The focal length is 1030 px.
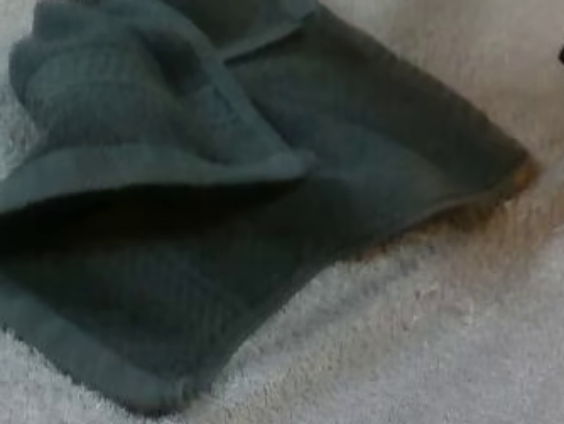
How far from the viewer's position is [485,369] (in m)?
0.419

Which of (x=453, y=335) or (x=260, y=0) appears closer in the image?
(x=453, y=335)

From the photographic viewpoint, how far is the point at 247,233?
42.5cm

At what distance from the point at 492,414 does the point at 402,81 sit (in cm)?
17.8

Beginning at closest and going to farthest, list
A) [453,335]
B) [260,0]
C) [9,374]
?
[9,374] → [453,335] → [260,0]

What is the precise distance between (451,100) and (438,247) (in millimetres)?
93

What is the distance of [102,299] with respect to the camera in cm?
38.6

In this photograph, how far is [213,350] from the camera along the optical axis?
0.387m

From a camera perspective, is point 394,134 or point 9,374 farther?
point 394,134

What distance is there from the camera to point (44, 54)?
446mm

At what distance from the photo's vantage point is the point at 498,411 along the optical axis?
40.8 centimetres

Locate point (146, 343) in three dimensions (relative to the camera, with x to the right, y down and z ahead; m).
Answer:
(-0.051, 0.049, 0.380)

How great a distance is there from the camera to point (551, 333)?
0.440m

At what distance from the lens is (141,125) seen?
43.9 cm

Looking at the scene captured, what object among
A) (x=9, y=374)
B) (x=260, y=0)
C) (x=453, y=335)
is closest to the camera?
(x=9, y=374)

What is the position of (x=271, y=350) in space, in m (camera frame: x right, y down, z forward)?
(-0.004, 0.053, 0.396)

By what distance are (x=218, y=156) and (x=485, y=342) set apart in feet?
0.447

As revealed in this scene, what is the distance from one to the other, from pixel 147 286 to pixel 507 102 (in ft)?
0.738

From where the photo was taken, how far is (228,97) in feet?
1.541

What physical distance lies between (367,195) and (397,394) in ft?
0.319

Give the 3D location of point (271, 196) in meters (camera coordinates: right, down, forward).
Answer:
(-0.005, -0.007, 0.440)

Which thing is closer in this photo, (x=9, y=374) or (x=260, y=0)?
(x=9, y=374)

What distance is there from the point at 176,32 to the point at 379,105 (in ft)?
0.336
